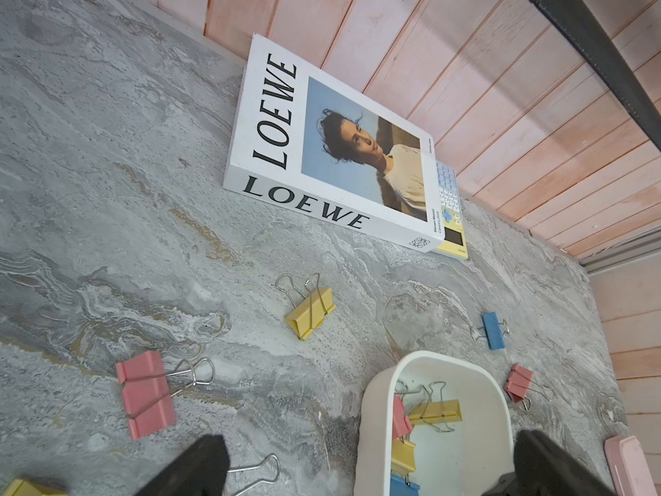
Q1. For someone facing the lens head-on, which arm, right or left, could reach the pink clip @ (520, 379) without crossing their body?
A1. left

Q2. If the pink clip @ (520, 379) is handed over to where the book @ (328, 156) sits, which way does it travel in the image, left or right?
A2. left

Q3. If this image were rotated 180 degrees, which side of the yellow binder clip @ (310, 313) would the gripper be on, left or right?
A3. left

